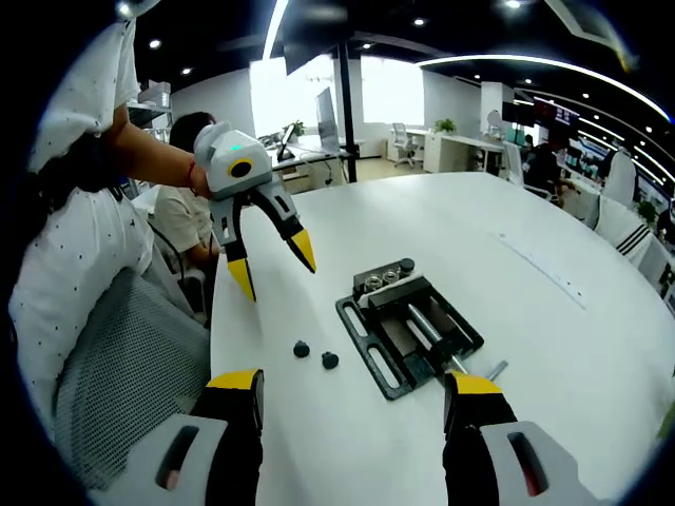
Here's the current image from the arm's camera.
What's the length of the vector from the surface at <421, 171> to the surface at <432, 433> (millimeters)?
As the crow flies, the surface at <421, 171> to the surface at <432, 433> is 3951mm.
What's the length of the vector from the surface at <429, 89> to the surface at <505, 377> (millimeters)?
As the crow flies, the surface at <429, 89> to the surface at <505, 377> is 5594mm.
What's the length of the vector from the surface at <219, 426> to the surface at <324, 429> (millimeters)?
As the crow flies, the surface at <219, 426> to the surface at <324, 429> is 134mm.
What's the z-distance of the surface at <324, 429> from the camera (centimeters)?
The surface at <324, 429> has a depth from the camera of 17.2cm.
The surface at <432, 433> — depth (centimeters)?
The surface at <432, 433> has a depth from the camera of 15.7cm.
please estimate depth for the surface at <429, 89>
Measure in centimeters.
Looking through the camera, the surface at <429, 89> is about 360.0cm away.
